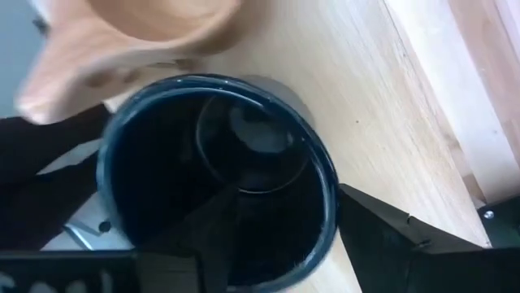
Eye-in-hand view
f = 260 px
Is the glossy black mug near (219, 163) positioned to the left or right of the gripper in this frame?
left

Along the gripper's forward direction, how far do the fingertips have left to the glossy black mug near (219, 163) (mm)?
65 mm

